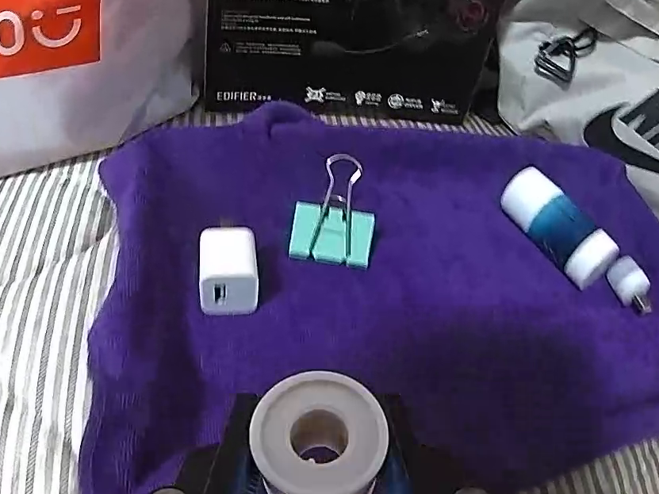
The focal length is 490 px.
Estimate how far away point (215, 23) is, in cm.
28.4
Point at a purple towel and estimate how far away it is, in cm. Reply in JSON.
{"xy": [529, 376], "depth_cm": 22.5}
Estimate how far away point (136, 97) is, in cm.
27.7
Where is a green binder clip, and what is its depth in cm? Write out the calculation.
Pixel: (331, 232)
Endpoints: (297, 203), (371, 213)
Size in the image = sqrt((371 - 297)**2 + (213 - 203)**2) = 75 px
Physical size ~ 3.8 cm
Depth = focal length * physical size / size in the image = 490 * 3.8 / 75 = 24.8 cm
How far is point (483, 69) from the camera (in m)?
0.34
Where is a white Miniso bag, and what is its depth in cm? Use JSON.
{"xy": [27, 28], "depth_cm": 18.5}
